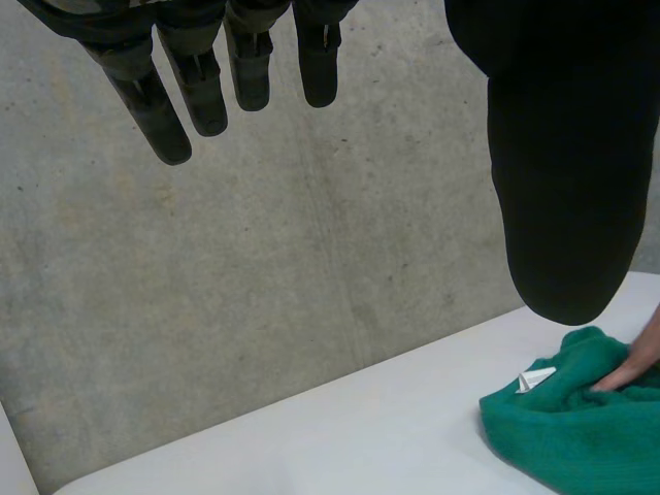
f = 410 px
How far does the camera sit from point <163, 301>?
66.9 cm.

Please report the distance between the lens and point <305, 450>.
57.3 cm.

How far into the scene is point <170, 190>, counting from the camera?
65.9 cm.

Point <306, 281> and point <170, 190>: distance?
27.7 cm.

How far does point <306, 281> lie from the point of view of this shot?
73.3 cm.

I'm wondering how far point <163, 301> is from point <305, 450>.
32.8 cm.

